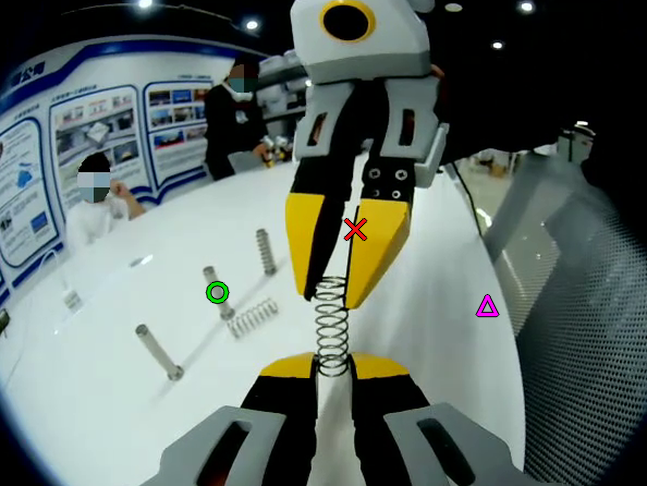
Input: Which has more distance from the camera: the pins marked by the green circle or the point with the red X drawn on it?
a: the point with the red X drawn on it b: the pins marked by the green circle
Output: b: the pins marked by the green circle
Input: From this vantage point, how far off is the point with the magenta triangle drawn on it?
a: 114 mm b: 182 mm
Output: b: 182 mm
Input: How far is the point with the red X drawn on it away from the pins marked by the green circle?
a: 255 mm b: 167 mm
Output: b: 167 mm
